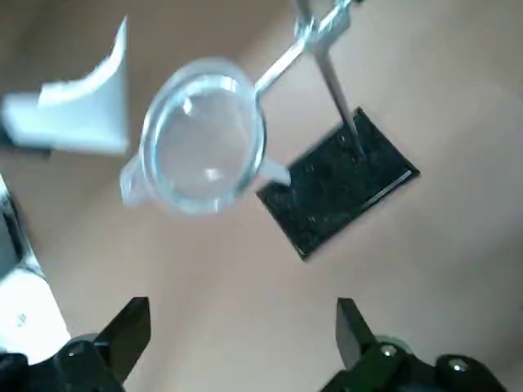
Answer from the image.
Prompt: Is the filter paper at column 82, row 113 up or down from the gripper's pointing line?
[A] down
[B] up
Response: [B] up

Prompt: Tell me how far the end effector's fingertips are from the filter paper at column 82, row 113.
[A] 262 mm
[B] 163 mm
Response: [B] 163 mm

